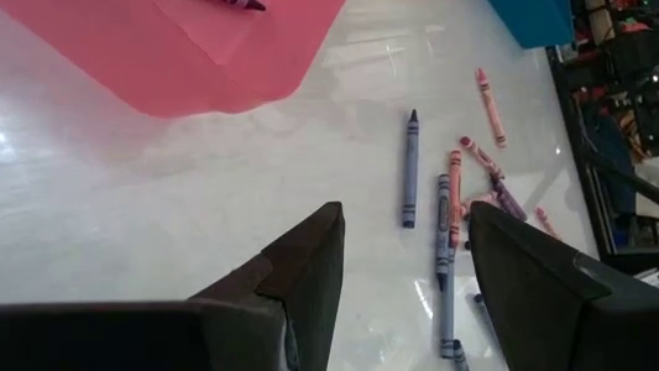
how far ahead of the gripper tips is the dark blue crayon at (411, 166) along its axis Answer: 0.180 meters
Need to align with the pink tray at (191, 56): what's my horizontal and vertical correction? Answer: Left: 0.060 meters, up: 0.042 meters
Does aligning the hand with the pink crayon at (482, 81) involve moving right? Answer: Yes
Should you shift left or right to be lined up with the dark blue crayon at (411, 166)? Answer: Right
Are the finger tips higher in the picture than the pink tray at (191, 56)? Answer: No
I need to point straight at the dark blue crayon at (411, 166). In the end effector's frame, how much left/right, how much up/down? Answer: Right: 0.020 meters, down: 0.056 meters
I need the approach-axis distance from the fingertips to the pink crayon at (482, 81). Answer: 0.368 meters
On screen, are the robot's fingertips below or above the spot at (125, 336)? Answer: Above
